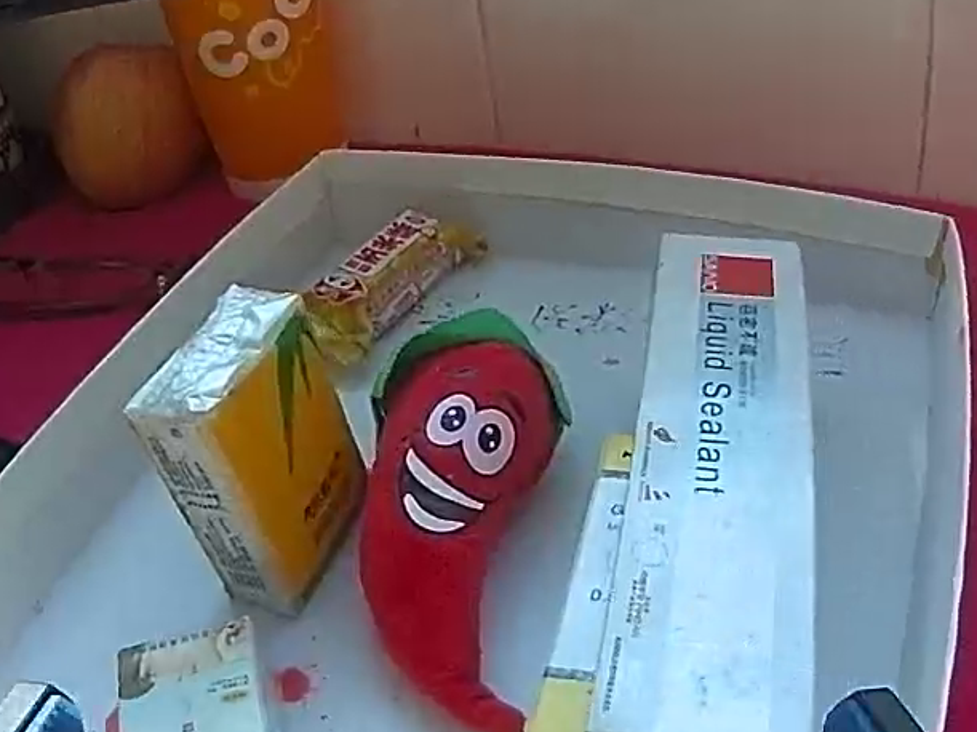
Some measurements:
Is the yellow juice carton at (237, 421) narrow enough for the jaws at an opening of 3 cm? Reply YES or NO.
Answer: NO
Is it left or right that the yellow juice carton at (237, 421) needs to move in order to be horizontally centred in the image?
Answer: Right
